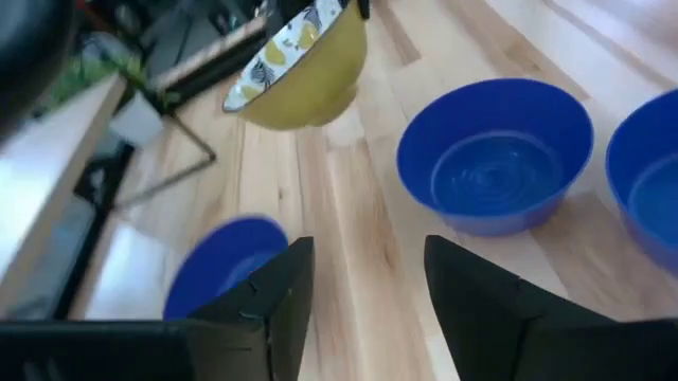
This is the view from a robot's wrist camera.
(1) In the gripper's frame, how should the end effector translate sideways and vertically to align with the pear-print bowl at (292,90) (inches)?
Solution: The in-plane displacement from the gripper axis to the pear-print bowl at (292,90) amounts to 1.6 inches to the left and 1.7 inches up.
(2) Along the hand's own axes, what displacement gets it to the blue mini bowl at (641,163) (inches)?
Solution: 6.8 inches to the right, 0.1 inches up and 4.2 inches forward to get there.
